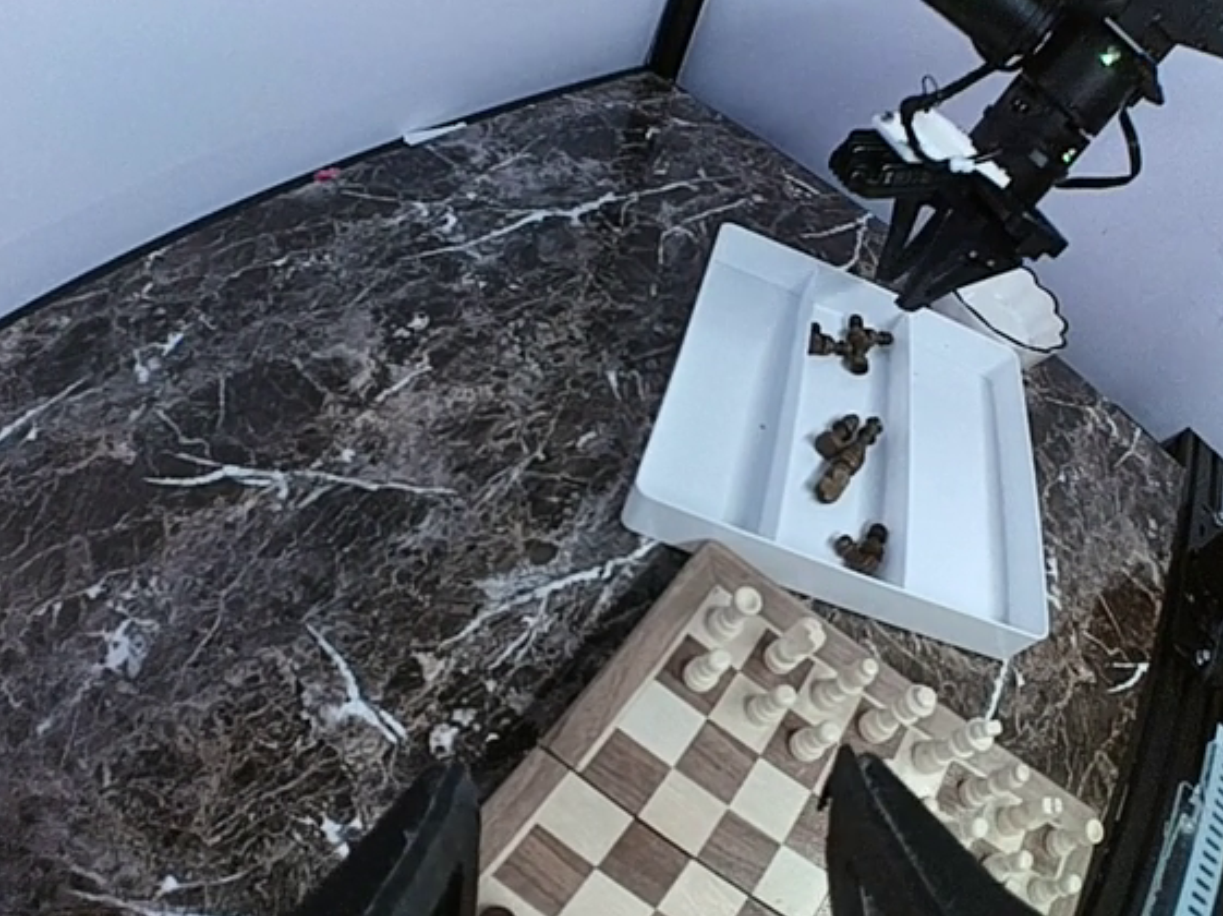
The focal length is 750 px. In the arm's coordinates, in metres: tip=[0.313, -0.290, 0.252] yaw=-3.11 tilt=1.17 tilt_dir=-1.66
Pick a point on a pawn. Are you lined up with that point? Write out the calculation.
Pawn: at (729, 616)
Spot straight below the gripper: (494, 897)
Offset right in the picture ≈ 0.096 m
Offset up in the picture ≈ 0.130 m
Picture right, in the arm's axes = (cos(yaw), sin(yaw)) = (cos(-3.11), sin(-3.11)) = (-1.000, -0.032)
Picture up, in the arm's axes = (-sin(yaw), cos(yaw)) = (0.032, -1.000)
Move = offset right × picture right + offset up × picture up = 0.096 × (-1.000, -0.032) + 0.130 × (0.032, -1.000) = (-0.092, -0.133) m
Goal = tip + move = (0.313, -0.290) + (-0.092, -0.133) = (0.221, -0.423) m
Distance to move = √((-0.092)² + (-0.133)²) = 0.162 m
Lined up (within 0.02 m)? 0.162 ≥ 0.02, so no
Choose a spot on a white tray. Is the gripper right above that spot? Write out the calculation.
White tray: at (729, 467)
Spot straight below the gripper: (494, 897)
Offset right in the picture ≈ 0.119 m
Offset up in the picture ≈ 0.246 m
Picture right, in the arm's axes = (cos(yaw), sin(yaw)) = (cos(-3.11), sin(-3.11)) = (-1.000, -0.032)
Picture up, in the arm's axes = (-sin(yaw), cos(yaw)) = (0.032, -1.000)
Move = offset right × picture right + offset up × picture up = 0.119 × (-1.000, -0.032) + 0.246 × (0.032, -1.000) = (-0.111, -0.250) m
Goal = tip + move = (0.313, -0.290) + (-0.111, -0.250) = (0.202, -0.540) m
Distance to move = √((-0.111)² + (-0.250)²) = 0.274 m
Lined up (within 0.02 m)? 0.274 ≥ 0.02, so no
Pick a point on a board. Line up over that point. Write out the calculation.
Board: at (657, 805)
Spot straight below the gripper: (494, 897)
Offset right in the picture ≈ 0.064 m
Offset up in the picture ≈ 0.042 m
Picture right, in the arm's axes = (cos(yaw), sin(yaw)) = (cos(-3.11), sin(-3.11)) = (-1.000, -0.032)
Picture up, in the arm's axes = (-sin(yaw), cos(yaw)) = (0.032, -1.000)
Move = offset right × picture right + offset up × picture up = 0.064 × (-1.000, -0.032) + 0.042 × (0.032, -1.000) = (-0.063, -0.044) m
Goal = tip + move = (0.313, -0.290) + (-0.063, -0.044) = (0.250, -0.334) m
Distance to move = √((-0.063)² + (-0.044)²) = 0.077 m
Lined up before the move (within 0.02 m)? 0.077 ≥ 0.02, so no
